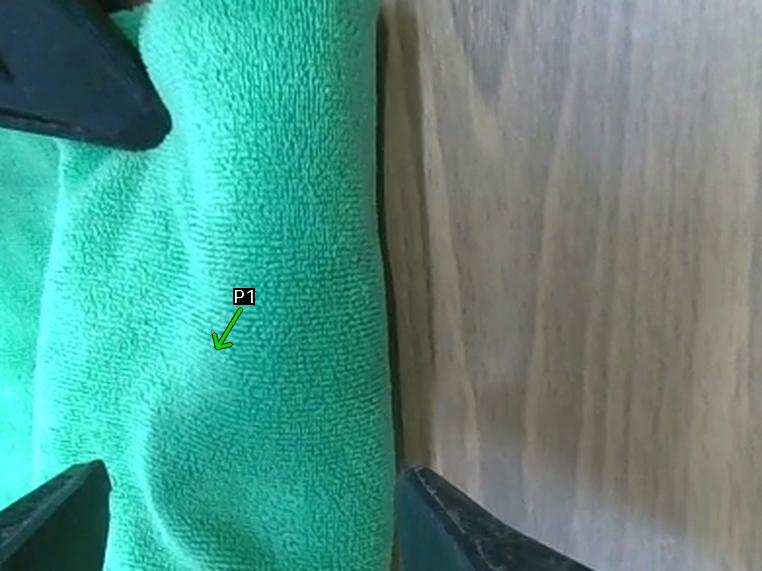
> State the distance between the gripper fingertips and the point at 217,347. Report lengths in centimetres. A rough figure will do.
3
